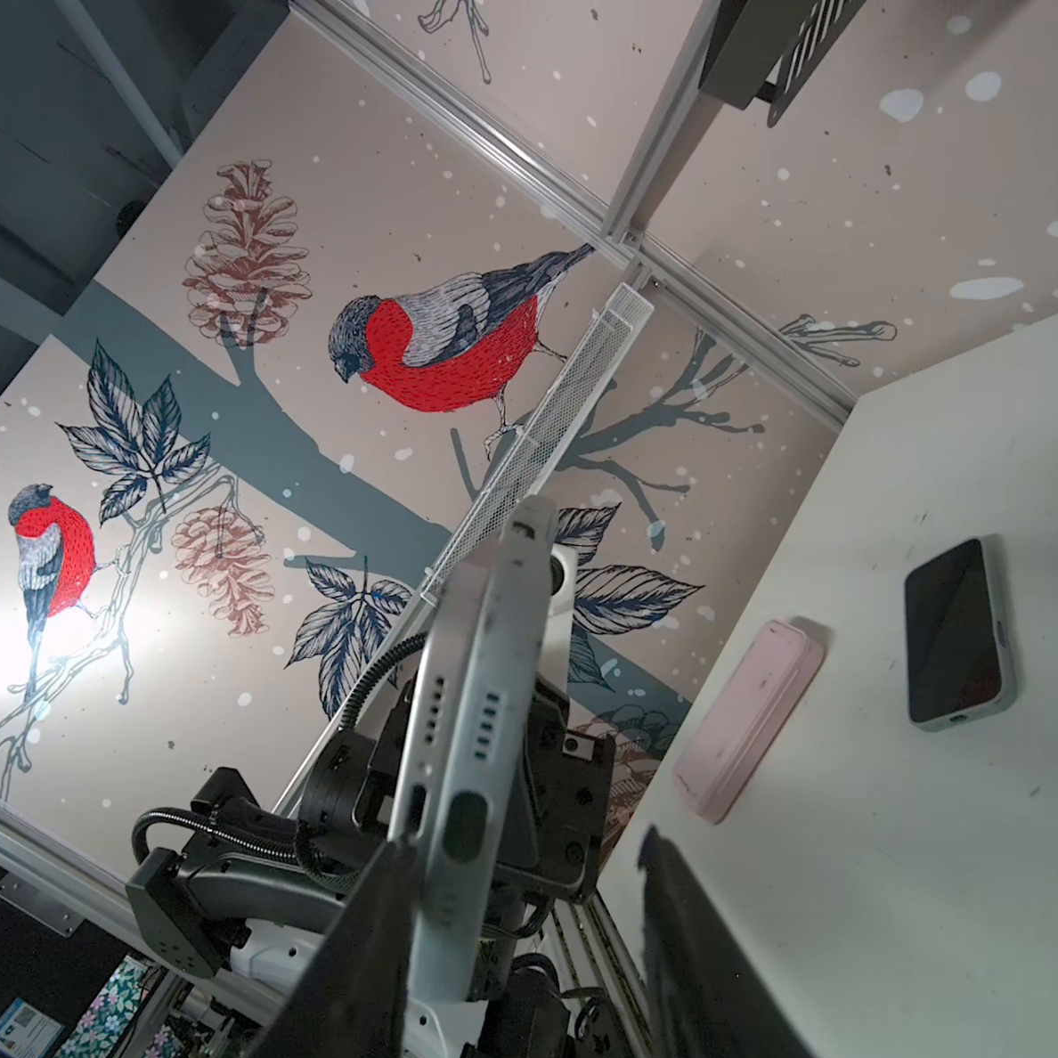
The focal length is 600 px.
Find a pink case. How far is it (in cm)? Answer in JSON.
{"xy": [772, 677], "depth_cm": 60.2}
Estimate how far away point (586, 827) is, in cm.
24.6
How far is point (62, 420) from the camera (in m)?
0.768
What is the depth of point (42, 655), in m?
0.744
